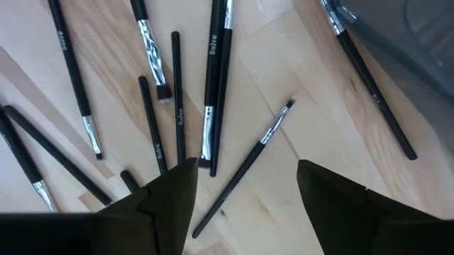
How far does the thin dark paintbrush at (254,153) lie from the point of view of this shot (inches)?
~6.7 in
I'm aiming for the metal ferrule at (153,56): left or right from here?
Left
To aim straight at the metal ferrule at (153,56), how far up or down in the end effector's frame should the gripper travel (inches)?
Up by 1.9 in
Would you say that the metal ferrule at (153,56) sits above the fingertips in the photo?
Yes
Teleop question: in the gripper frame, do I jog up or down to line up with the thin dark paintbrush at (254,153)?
Down
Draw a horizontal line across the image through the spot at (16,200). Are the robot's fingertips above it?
Yes
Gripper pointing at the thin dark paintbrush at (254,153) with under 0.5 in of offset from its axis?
No
